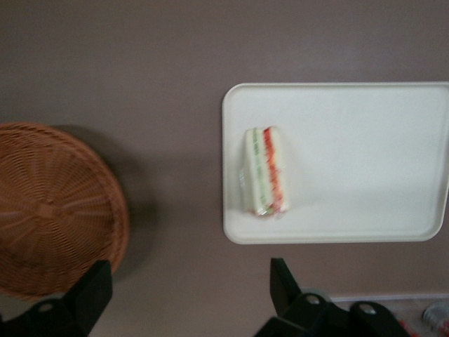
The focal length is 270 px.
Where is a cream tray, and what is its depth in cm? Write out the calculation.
Location: (365, 154)
Edge pixels: (335, 83), (336, 242)
Size in the image = sqrt((336 - 335)^2 + (242 - 83)^2) = 159 px
Actual size: about 27.2 cm
Depth = focal length * actual size / size in the image = 270 * 27.2 / 159 = 46.2 cm
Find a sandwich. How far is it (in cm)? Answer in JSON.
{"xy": [265, 170], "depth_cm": 39.5}
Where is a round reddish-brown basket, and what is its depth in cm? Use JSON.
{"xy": [49, 210], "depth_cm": 45.4}
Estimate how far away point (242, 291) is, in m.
0.507
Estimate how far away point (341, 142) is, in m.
0.447
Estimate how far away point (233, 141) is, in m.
0.446
